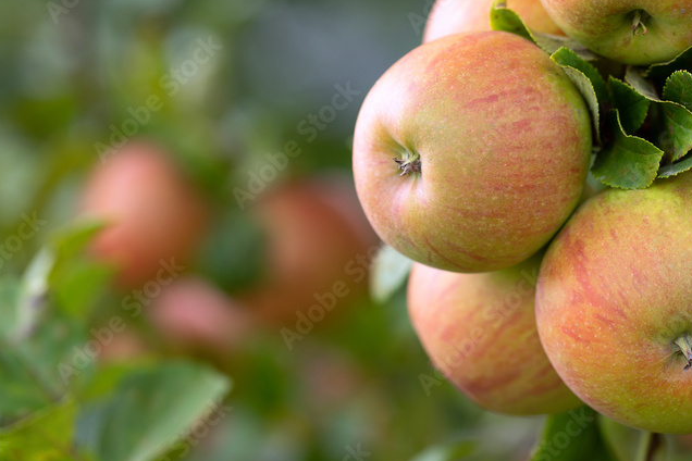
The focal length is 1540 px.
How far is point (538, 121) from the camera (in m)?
0.40
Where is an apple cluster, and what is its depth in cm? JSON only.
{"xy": [576, 135], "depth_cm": 40.8}
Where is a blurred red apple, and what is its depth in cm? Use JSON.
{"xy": [310, 252], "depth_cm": 75.9}
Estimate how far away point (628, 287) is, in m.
0.39
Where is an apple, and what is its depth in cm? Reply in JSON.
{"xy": [670, 301], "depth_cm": 38.6}
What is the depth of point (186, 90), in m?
0.81
